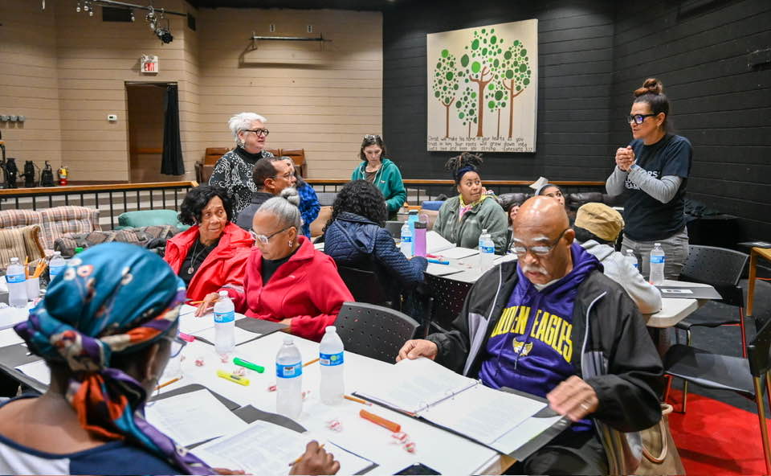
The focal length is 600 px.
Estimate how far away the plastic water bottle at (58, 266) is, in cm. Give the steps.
Opposite edges: (61, 255), (49, 280)
True size ≈ 14.5 cm
Size in the image = √((61 − 49)² + (280 − 255)²) = 28 px
Depth = focal length × true size ÷ size in the image = 600 × 14.5 ÷ 28 = 310.7 cm
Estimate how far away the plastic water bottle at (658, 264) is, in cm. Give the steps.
Opposite edges: (656, 242), (656, 285)
True size ≈ 24.1 cm
Size in the image = 285 − 242 = 43 px
Depth = focal length × true size ÷ size in the image = 600 × 24.1 ÷ 43 = 336.3 cm
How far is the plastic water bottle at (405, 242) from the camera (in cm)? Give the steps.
Opposite edges: (406, 221), (405, 256)
True size ≈ 25.6 cm
Size in the image = √((406 − 405)² + (256 − 221)²) = 35 px
Depth = focal length × true size ÷ size in the image = 600 × 25.6 ÷ 35 = 438.9 cm
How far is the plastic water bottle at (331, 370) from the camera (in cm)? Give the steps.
Opposite edges: (331, 325), (331, 405)
True size ≈ 24.2 cm
Size in the image = 405 − 325 = 80 px
Depth = focal length × true size ÷ size in the image = 600 × 24.2 ÷ 80 = 181.5 cm
